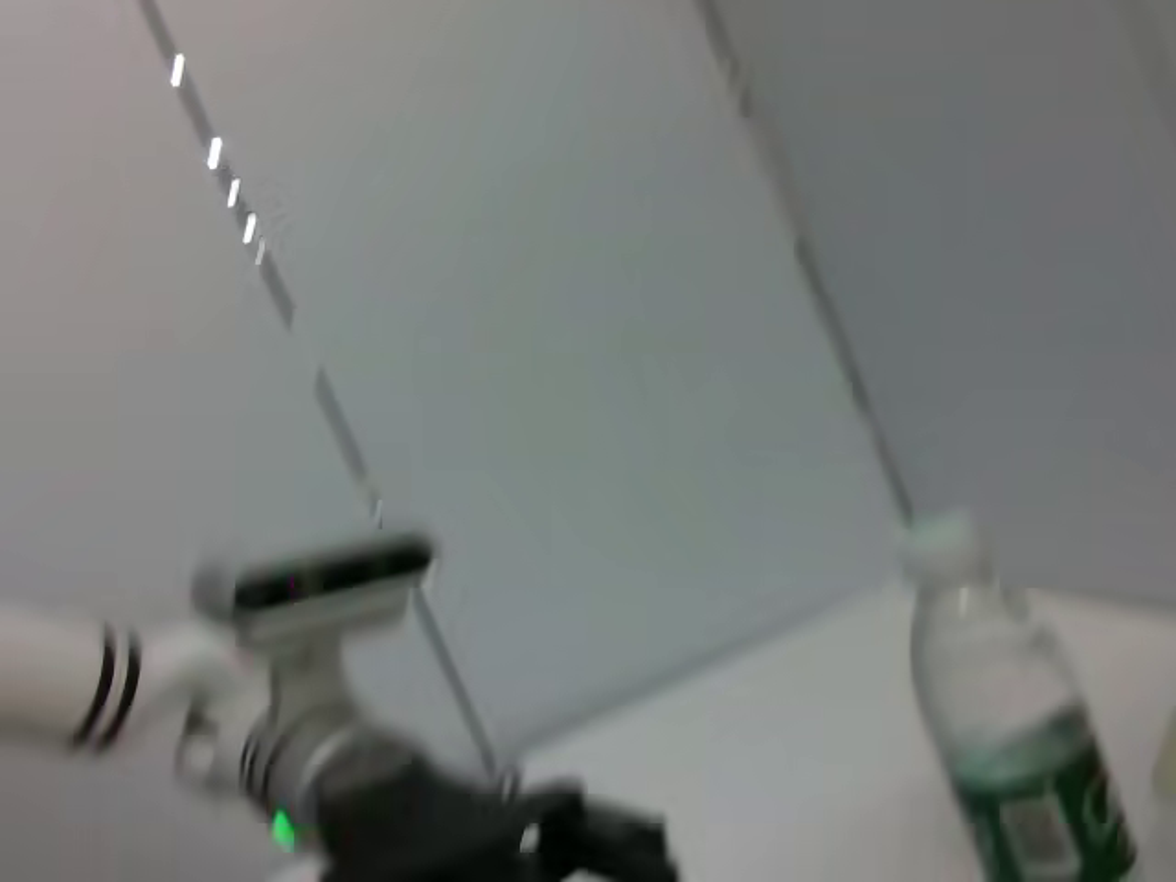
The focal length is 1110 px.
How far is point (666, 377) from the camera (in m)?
0.894
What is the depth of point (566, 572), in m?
0.882
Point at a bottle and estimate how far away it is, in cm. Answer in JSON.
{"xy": [1002, 737], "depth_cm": 41.4}
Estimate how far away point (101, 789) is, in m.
0.802
